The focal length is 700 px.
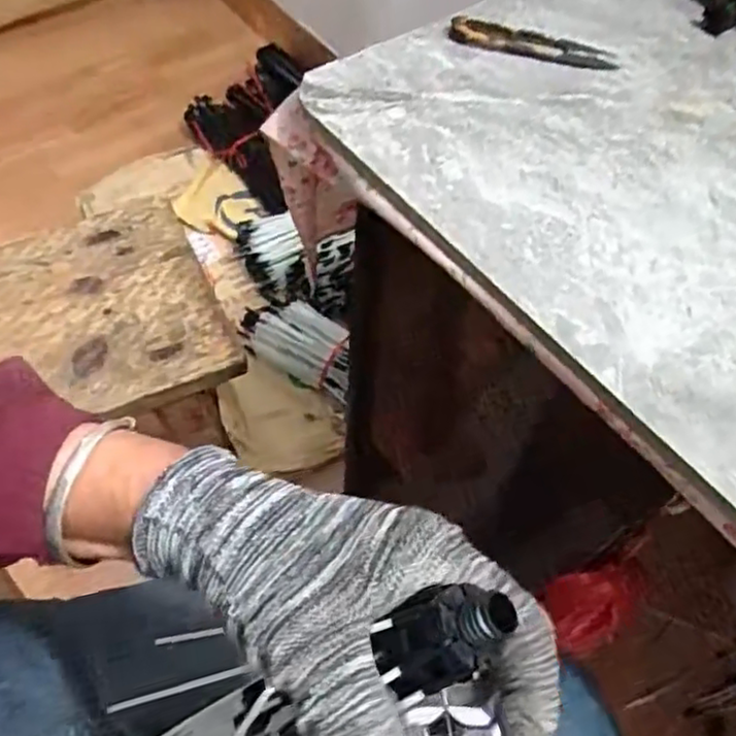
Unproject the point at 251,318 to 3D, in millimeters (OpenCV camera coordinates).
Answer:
(-203, -87, 1225)

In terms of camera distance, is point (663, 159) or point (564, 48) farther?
point (564, 48)

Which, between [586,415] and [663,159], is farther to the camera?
[586,415]

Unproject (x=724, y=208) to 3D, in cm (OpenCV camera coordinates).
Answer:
(21.8, -9.7, 42.1)

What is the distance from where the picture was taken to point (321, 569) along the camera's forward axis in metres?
0.219

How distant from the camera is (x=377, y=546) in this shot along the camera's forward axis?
0.728 ft

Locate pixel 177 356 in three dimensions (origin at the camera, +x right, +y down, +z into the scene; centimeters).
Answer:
(-17.7, -1.1, 65.7)

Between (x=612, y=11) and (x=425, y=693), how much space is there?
52.9 cm

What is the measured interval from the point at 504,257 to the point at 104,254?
19.29 inches

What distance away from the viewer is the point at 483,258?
0.386 meters

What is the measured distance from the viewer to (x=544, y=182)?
42.6 centimetres

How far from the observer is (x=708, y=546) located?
1.086 m

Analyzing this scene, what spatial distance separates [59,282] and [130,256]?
73 mm

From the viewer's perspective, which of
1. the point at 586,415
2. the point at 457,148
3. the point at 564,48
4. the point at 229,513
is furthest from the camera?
the point at 586,415

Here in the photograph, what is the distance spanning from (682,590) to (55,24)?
1979mm

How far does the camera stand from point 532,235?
40.2 centimetres

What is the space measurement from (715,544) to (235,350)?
0.844 metres

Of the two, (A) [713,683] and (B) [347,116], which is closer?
(B) [347,116]

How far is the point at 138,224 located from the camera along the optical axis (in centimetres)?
75.2

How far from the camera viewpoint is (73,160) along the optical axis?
5.274ft

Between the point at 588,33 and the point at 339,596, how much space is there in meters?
0.481

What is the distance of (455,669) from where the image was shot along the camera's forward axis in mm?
193

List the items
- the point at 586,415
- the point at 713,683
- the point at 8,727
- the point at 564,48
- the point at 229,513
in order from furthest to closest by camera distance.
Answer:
the point at 713,683 → the point at 586,415 → the point at 564,48 → the point at 8,727 → the point at 229,513
